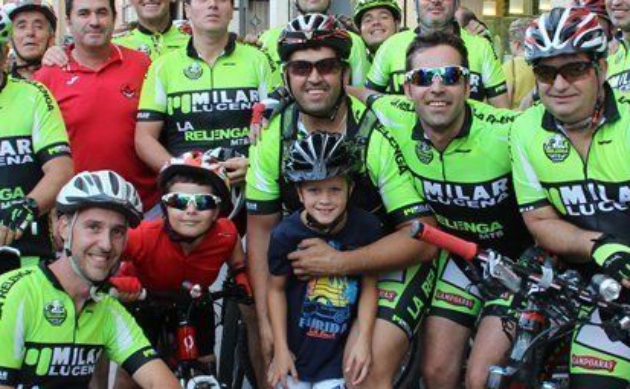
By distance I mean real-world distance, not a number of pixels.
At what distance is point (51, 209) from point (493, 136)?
1978mm

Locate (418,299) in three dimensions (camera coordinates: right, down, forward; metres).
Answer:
(0.42, 0.43, 4.38)

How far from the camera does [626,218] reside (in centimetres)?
371

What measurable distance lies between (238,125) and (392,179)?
1.56 meters

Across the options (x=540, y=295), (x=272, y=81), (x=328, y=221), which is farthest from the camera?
(x=272, y=81)

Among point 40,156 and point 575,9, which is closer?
point 575,9

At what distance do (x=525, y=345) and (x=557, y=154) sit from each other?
2.68 ft

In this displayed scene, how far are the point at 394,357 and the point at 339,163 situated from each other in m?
0.81

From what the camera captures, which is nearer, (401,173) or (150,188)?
(401,173)

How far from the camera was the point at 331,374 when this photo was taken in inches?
172

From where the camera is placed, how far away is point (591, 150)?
3.70 m

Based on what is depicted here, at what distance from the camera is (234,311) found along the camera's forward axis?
17.8ft

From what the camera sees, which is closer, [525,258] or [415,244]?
[525,258]

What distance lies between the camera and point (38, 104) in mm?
4980

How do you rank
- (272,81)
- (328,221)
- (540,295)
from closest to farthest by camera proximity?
(540,295) < (328,221) < (272,81)

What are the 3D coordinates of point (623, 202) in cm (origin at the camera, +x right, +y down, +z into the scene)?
(106, 3, 368)

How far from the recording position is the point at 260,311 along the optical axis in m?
4.45

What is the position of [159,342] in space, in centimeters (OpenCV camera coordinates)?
(-67, 64, 473)

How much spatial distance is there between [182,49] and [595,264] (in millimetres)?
2828

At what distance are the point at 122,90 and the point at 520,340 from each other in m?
3.30

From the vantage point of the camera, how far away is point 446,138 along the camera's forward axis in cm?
438

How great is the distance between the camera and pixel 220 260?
472cm

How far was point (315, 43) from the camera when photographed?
4.37 meters
